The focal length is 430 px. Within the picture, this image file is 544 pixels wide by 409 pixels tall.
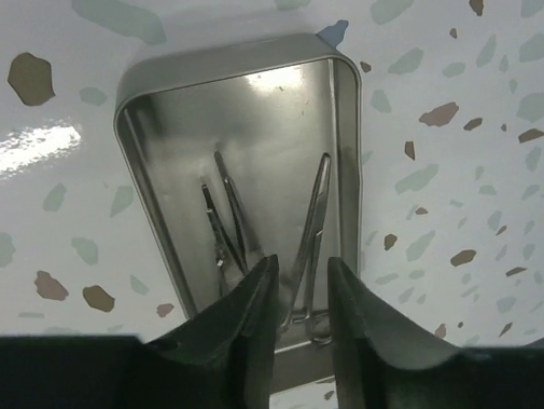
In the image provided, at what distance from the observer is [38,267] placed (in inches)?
7.92

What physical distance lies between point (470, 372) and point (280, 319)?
0.775 feet

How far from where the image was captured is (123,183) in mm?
187

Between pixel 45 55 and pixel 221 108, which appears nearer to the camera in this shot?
pixel 45 55

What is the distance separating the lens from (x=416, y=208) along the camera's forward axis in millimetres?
237

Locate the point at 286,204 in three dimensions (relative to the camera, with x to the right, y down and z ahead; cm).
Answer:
(0.7, 0.0, 21.2)

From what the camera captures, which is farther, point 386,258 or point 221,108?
point 386,258

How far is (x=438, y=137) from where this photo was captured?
21.2cm

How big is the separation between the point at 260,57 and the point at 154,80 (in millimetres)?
37

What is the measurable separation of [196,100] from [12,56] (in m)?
0.06

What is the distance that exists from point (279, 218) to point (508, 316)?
24.2 centimetres

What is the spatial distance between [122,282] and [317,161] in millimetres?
114

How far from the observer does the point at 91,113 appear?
167 millimetres

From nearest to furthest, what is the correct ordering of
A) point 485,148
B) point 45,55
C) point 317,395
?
point 45,55 → point 485,148 → point 317,395

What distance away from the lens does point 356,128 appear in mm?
173

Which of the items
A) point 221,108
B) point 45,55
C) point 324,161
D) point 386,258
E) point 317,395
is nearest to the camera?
point 45,55

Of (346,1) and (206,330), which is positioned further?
(346,1)

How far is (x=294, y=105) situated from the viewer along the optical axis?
0.18 metres

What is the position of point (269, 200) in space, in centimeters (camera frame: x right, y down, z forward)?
(-0.1, -0.2, 20.8)

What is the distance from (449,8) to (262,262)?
133mm

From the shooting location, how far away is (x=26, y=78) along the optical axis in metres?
0.15

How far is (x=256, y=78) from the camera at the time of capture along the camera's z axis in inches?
6.83

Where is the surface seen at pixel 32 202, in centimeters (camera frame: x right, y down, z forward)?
(-9.9, -0.1, 18.2)
